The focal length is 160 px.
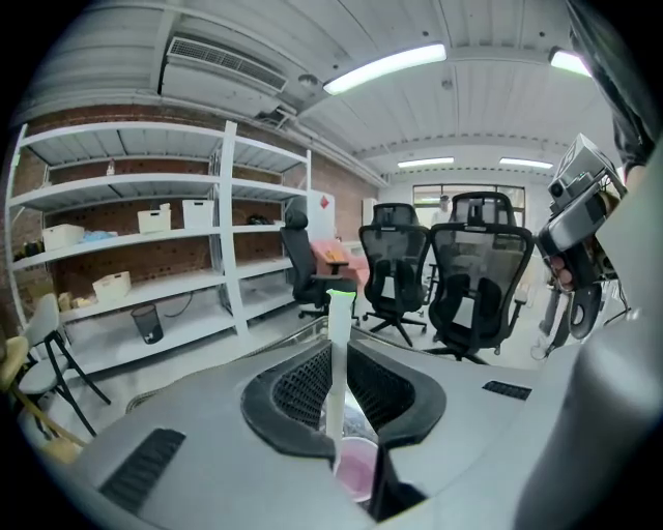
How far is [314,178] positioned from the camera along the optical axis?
8.789 feet

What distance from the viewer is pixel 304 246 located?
4.856ft

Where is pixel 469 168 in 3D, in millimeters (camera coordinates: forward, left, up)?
(3132, -3714, 2682)

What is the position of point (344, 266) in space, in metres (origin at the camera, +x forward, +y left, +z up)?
(1.702, -0.101, -0.017)

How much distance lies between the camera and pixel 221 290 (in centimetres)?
158.3

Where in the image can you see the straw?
(339, 356)

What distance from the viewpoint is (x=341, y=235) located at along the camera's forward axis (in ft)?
11.751

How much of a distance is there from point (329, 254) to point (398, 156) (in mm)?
3266

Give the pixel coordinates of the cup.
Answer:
(356, 472)

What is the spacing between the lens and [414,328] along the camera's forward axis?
56.74 inches

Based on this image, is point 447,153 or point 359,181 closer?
point 447,153

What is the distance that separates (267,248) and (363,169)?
9.489ft

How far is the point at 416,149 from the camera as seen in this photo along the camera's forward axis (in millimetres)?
2477

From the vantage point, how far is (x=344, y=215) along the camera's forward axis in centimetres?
358.5

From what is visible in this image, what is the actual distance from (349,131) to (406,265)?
2824mm

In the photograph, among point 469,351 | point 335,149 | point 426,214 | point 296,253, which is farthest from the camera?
point 426,214

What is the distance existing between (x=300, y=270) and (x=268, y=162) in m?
1.458

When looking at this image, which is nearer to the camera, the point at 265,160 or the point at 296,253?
the point at 296,253

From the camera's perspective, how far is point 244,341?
1.250m
